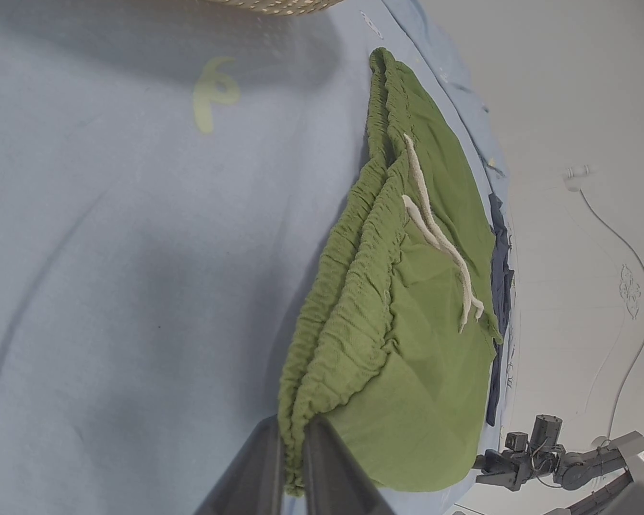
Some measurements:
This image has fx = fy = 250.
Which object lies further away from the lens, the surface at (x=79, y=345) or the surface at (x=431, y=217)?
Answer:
Checking the surface at (x=79, y=345) against the surface at (x=431, y=217), the farther from the camera turns out to be the surface at (x=431, y=217).
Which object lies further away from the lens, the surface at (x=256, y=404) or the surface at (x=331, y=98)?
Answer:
Of the surface at (x=256, y=404) and the surface at (x=331, y=98), the one sitting further away is the surface at (x=331, y=98).
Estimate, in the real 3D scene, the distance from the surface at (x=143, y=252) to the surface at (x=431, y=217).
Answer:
From the surface at (x=143, y=252) to the surface at (x=431, y=217) it is 18.7 cm.
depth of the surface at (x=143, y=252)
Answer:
The surface at (x=143, y=252) appears at a camera distance of 6.9 cm.
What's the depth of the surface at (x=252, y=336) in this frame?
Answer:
The picture puts the surface at (x=252, y=336) at a depth of 9.3 cm.
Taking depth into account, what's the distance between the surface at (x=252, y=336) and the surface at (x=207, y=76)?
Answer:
Measured in 3D, the distance from the surface at (x=252, y=336) to the surface at (x=207, y=76) is 12.1 cm.
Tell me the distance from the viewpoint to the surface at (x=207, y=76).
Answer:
In this image, the depth of the surface at (x=207, y=76) is roughly 9.7 cm.
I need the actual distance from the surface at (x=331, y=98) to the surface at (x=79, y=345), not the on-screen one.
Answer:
As the crow flies, the surface at (x=331, y=98) to the surface at (x=79, y=345) is 19.6 cm.
